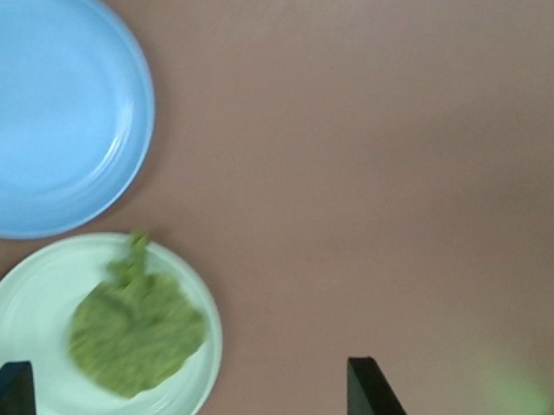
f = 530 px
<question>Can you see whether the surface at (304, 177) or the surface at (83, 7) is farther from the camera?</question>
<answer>the surface at (304, 177)</answer>
